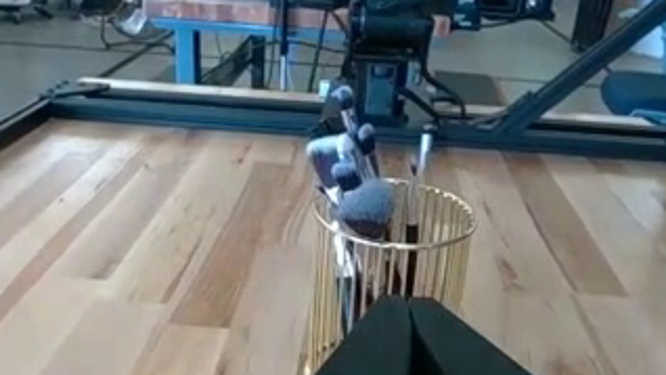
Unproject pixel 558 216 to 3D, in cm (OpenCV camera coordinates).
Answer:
(19.8, 2.6, 58.9)

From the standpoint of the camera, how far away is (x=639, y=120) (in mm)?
797

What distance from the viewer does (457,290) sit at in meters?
0.33

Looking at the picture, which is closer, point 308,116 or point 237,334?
point 237,334

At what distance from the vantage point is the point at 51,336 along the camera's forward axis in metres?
0.39

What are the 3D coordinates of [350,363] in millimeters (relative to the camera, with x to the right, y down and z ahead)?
(2, 21, 79)

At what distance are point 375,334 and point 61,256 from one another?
1.428 feet

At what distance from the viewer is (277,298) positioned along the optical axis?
44.0 centimetres

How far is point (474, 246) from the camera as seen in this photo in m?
0.53

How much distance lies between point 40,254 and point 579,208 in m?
0.45

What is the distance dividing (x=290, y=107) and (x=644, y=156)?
1.314ft

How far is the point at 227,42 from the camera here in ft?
7.12

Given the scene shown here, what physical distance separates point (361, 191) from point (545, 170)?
0.44 metres

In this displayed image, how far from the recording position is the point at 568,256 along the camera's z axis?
51.5cm

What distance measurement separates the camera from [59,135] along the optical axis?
0.72m

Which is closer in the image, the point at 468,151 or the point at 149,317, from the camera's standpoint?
the point at 149,317

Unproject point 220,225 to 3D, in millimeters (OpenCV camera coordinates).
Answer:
(-88, 30, 537)

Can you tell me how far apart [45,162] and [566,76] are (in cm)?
53.0

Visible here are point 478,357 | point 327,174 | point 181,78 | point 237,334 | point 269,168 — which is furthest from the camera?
point 181,78

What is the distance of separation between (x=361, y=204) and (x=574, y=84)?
1.595 ft

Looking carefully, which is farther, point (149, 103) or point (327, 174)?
point (149, 103)

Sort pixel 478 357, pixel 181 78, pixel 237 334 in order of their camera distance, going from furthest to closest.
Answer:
1. pixel 181 78
2. pixel 237 334
3. pixel 478 357

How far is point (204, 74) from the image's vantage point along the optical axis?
6.278 feet
